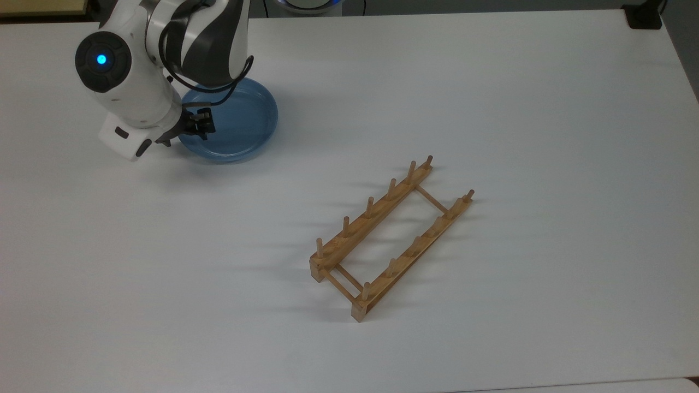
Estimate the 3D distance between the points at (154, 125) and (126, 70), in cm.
13.5
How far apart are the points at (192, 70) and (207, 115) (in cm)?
19.8
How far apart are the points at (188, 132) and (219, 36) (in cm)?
26.9
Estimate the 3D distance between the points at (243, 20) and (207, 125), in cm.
24.9
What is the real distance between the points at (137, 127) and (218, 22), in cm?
20.1
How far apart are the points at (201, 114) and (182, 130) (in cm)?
5.2
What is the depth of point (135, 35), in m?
0.598
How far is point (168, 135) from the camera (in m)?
0.779
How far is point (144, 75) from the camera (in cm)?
60.1
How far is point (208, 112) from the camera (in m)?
0.833
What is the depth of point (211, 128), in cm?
86.5
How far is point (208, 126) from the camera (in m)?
0.850
